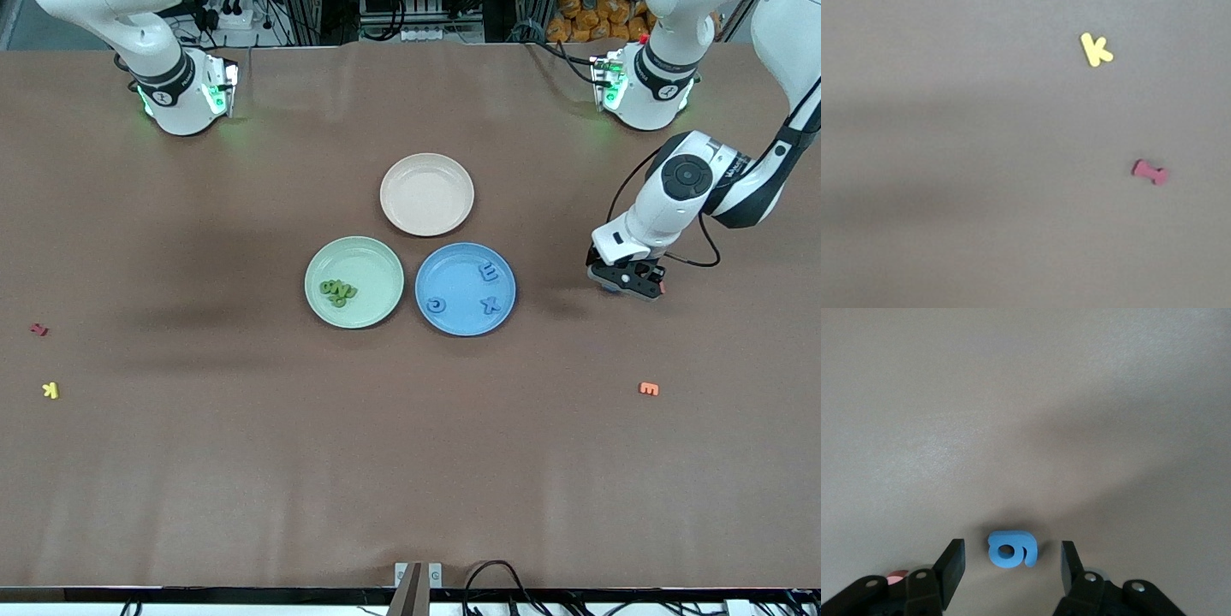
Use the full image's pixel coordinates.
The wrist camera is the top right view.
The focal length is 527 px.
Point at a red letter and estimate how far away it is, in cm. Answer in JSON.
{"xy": [1151, 172], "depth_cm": 52.8}
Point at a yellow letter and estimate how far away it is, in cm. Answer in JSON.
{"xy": [1097, 50], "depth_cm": 51.0}
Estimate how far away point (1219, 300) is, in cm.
55.7
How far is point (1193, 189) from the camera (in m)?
0.535
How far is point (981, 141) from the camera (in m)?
0.533
